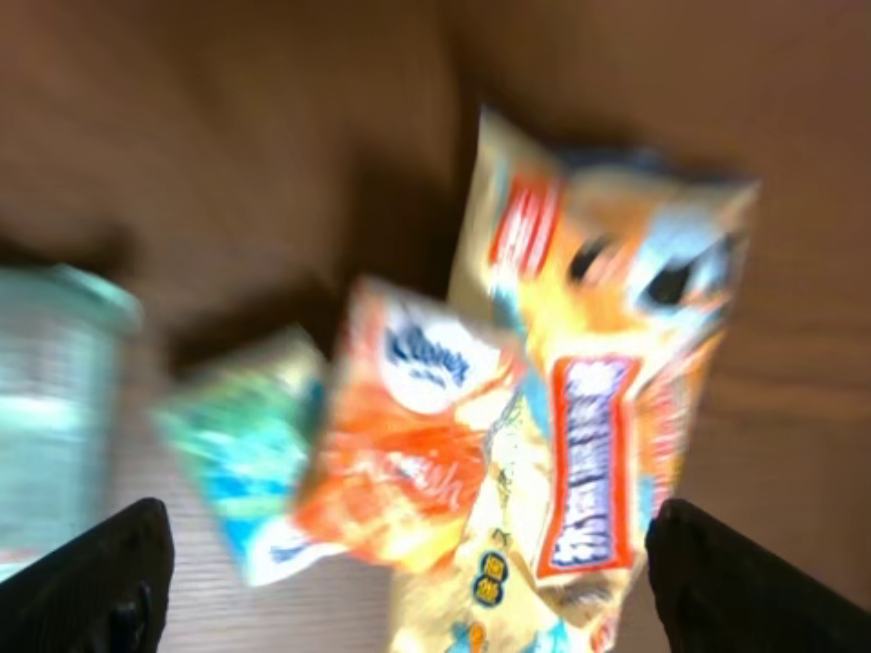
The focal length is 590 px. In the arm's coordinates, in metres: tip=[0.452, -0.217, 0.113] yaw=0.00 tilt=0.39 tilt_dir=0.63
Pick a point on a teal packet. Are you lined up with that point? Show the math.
Teal packet: pixel (238, 418)
Going straight down, the gripper lands at: (325, 403)
Offset right in the image ≈ -0.021 m
Offset up in the image ≈ -0.012 m
Image right, in the arm's axes = (cos(yaw), sin(yaw)) = (cos(0.00), sin(0.00)) = (1.000, 0.000)
Image up, in the arm's axes = (-sin(yaw), cos(yaw)) = (0.000, 1.000)
Move = offset right × image right + offset up × image up = -0.021 × (1.000, 0.000) + (-0.012) × (0.000, 1.000) = (-0.021, -0.012) m
Target = tip + move = (0.452, -0.217) + (-0.021, -0.012) = (0.431, -0.229) m
Distance to move = √((-0.021)² + (-0.012)²) = 0.024 m
Lined up (within 0.02 m)? 0.024 ≥ 0.02, so no
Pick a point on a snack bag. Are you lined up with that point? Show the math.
Snack bag: pixel (427, 374)
Going straight down, the gripper lands at: (325, 403)
Offset right in the image ≈ 0.026 m
Offset up in the image ≈ 0.007 m
Image right, in the arm's axes = (cos(yaw), sin(yaw)) = (cos(0.00), sin(0.00)) = (1.000, 0.000)
Image up, in the arm's axes = (-sin(yaw), cos(yaw)) = (0.000, 1.000)
Move = offset right × image right + offset up × image up = 0.026 × (1.000, 0.000) + 0.007 × (0.000, 1.000) = (0.026, 0.007) m
Target = tip + move = (0.452, -0.217) + (0.026, 0.007) = (0.478, -0.210) m
Distance to move = √(0.026² + 0.007²) = 0.027 m
Lined up (within 0.02 m)? 0.027 ≥ 0.02, so no
